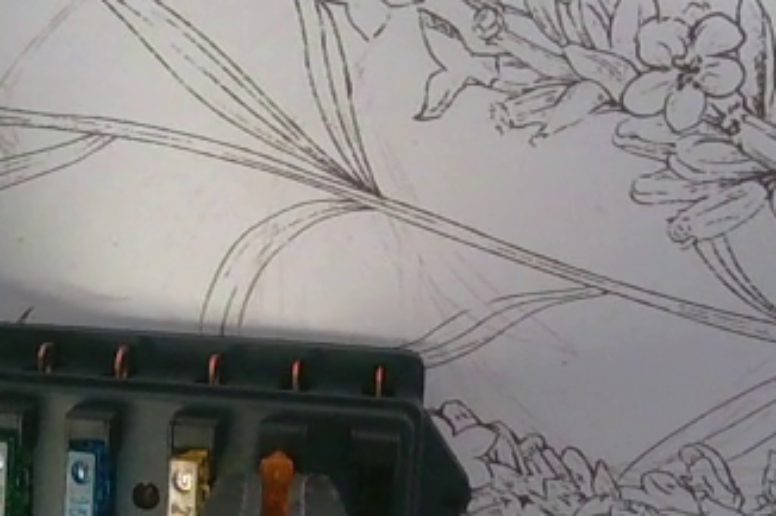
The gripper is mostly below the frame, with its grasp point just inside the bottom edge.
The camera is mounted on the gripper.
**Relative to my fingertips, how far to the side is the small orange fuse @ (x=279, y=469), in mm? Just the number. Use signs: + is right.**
5

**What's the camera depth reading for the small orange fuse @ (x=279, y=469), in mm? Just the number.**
145

